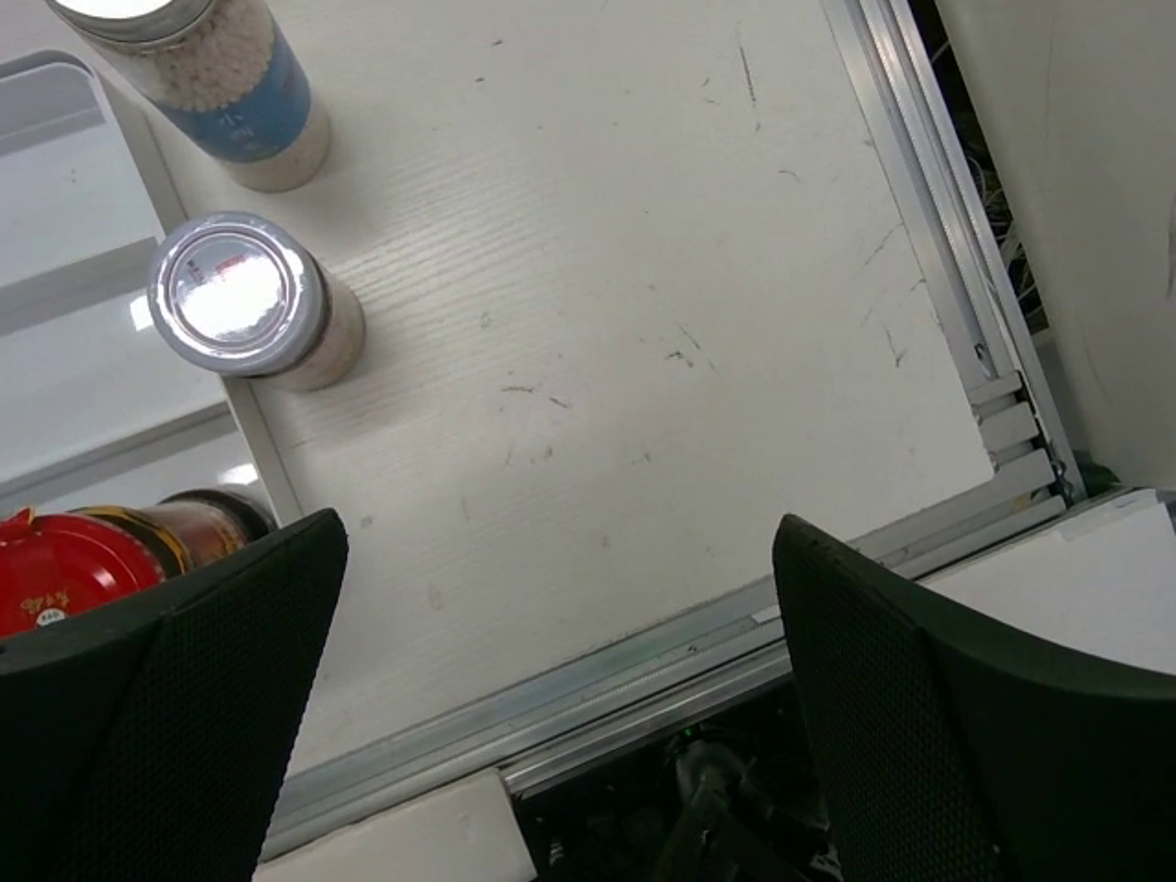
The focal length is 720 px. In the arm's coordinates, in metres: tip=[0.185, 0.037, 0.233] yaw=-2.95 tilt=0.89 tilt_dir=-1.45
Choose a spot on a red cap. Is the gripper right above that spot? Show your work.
Red cap: at (67, 565)
Where the gripper would land: (539, 484)
Error right in the picture: about -0.149 m
Error up in the picture: about -0.019 m
Picture right, in the arm's axes = (cos(yaw), sin(yaw)) = (cos(-2.95), sin(-2.95)) = (-0.982, -0.190)
Picture up, in the arm's axes = (-sin(yaw), cos(yaw)) = (0.190, -0.982)
Move = error right * picture right + error up * picture up = -0.149 * (-0.982, -0.190) + (-0.019) * (0.190, -0.982) = (0.143, 0.047) m
Target = tip + move = (0.185, 0.037) + (0.143, 0.047) = (0.328, 0.084) m
Distance to move = sqrt(0.143^2 + 0.047^2) = 0.151 m
Lined up (within 0.02 m)? 0.151 >= 0.02, so no
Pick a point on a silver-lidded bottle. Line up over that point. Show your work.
Silver-lidded bottle: at (243, 302)
Where the gripper would land: (539, 484)
Error right in the picture: about -0.113 m
Error up in the picture: about 0.073 m
Picture right, in the arm's axes = (cos(yaw), sin(yaw)) = (cos(-2.95), sin(-2.95)) = (-0.982, -0.190)
Picture up, in the arm's axes = (-sin(yaw), cos(yaw)) = (0.190, -0.982)
Move = error right * picture right + error up * picture up = -0.113 * (-0.982, -0.190) + 0.073 * (0.190, -0.982) = (0.125, -0.050) m
Target = tip + move = (0.185, 0.037) + (0.125, -0.050) = (0.310, -0.013) m
Distance to move = sqrt(0.125^2 + (-0.050)^2) = 0.135 m
Lined up before the move (within 0.02 m)? 0.135 >= 0.02, so no
